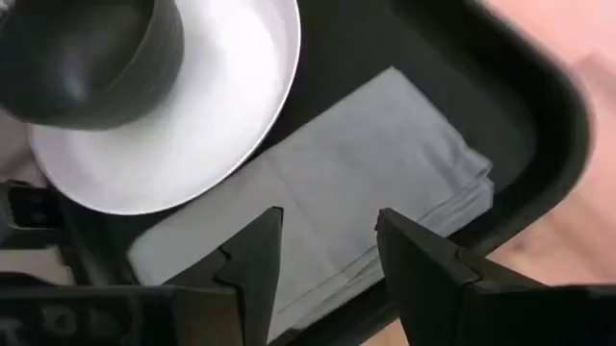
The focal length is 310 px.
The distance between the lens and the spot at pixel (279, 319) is 20 centimetres.
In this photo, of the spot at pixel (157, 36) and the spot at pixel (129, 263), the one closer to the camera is the spot at pixel (157, 36).
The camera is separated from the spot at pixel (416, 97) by 23 centimetres.
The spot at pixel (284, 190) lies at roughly 23 centimetres from the camera.
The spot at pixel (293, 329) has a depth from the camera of 20 centimetres.
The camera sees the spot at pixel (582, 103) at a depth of 18 centimetres.
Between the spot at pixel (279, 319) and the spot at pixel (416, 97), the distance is 18 centimetres.
